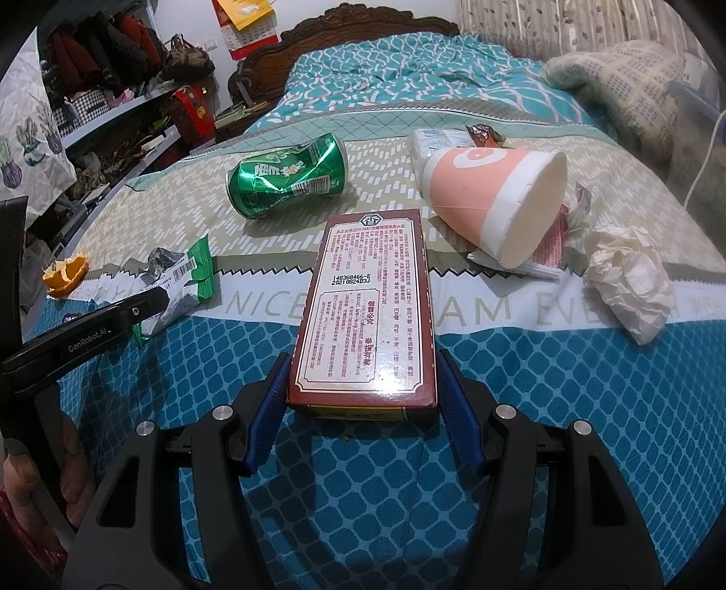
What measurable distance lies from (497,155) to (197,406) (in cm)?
22.8

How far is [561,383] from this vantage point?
0.103 m

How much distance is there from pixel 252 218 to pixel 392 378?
0.197 m

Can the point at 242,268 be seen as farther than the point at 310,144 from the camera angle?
No

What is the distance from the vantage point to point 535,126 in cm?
33.5

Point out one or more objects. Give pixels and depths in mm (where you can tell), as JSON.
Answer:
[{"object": "dark red printed box", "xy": [367, 294], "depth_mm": 127}, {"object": "crumpled white tissue", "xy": [631, 282]}, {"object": "tipped pink paper cup", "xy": [490, 199], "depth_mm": 130}]

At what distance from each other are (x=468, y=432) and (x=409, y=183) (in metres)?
0.222

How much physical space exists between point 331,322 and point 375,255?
45 mm

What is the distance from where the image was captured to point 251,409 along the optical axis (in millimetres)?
77

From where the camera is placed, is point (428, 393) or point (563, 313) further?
point (563, 313)

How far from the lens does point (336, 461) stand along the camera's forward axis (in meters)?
0.103

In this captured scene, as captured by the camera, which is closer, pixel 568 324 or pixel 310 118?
pixel 568 324

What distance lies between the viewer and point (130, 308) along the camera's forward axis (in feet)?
0.450

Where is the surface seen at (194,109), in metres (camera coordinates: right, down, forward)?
(-1.120, -1.212, 1.300)

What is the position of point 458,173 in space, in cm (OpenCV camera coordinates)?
(5.6, -7.1, 14.9)

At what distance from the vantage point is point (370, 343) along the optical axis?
0.110 m

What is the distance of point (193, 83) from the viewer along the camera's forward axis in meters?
1.262

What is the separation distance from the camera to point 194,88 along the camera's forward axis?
1276 millimetres
